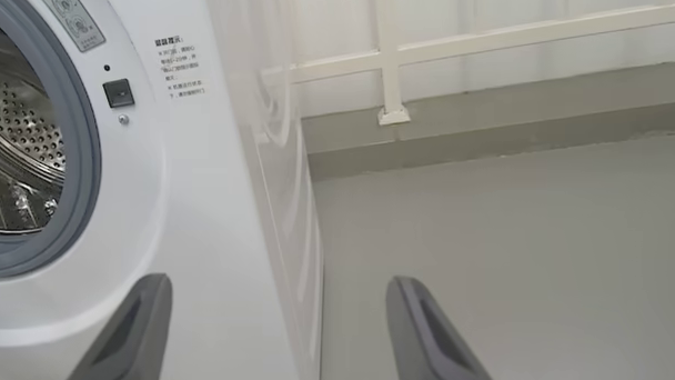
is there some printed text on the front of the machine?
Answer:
yes, there are a few lines of dark printed text near its top right.
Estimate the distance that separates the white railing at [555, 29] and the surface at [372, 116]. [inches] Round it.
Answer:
18
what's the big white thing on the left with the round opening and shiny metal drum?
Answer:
it's a front-loading washing machine.
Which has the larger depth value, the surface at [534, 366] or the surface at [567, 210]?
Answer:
surface at [567, 210]
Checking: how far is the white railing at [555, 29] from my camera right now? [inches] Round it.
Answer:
54
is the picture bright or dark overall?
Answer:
it's fairly bright, with soft, even light.
